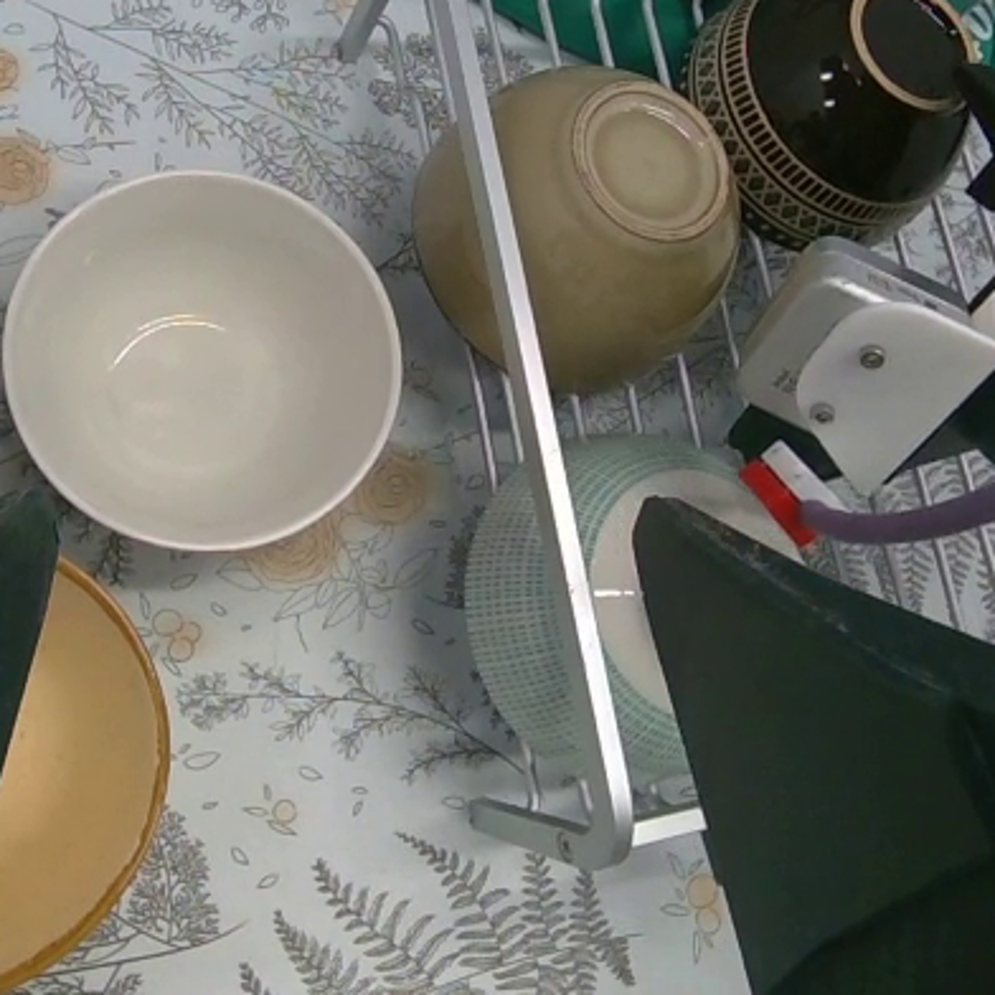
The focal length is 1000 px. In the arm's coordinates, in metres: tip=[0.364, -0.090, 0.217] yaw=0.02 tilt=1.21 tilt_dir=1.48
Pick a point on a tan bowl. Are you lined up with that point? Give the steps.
Tan bowl: pixel (77, 808)
Spot straight below the gripper: (179, 629)
Offset right in the image ≈ -0.029 m
Offset up in the image ≈ -0.051 m
Image right, in the arm's axes = (cos(yaw), sin(yaw)) = (cos(0.02), sin(0.02)) = (1.000, 0.020)
Image up, in the arm's axes = (-sin(yaw), cos(yaw)) = (-0.020, 1.000)
Move = offset right · image right + offset up · image up = -0.029 · (1.000, 0.020) + (-0.051) · (-0.020, 1.000) = (-0.028, -0.052) m
Target = tip + move = (0.364, -0.090) + (-0.028, -0.052) = (0.336, -0.142) m
Length of the move = √((-0.028)² + (-0.052)²) = 0.059 m
Lined up (within 0.02 m)? 0.059 ≥ 0.02, so no
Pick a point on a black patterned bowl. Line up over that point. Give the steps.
Black patterned bowl: pixel (821, 77)
Spot straight below the gripper: (179, 629)
Offset right in the image ≈ 0.198 m
Offset up in the image ≈ 0.184 m
Image right, in the arm's axes = (cos(yaw), sin(yaw)) = (cos(0.02), sin(0.02)) = (1.000, 0.020)
Image up, in the arm's axes = (-sin(yaw), cos(yaw)) = (-0.020, 1.000)
Move = offset right · image right + offset up · image up = 0.198 · (1.000, 0.020) + 0.184 · (-0.020, 1.000) = (0.194, 0.188) m
Target = tip + move = (0.364, -0.090) + (0.194, 0.188) = (0.558, 0.098) m
Length of the move = √(0.194² + 0.188²) = 0.270 m
Lined up before moving (within 0.02 m)? 0.270 ≥ 0.02, so no
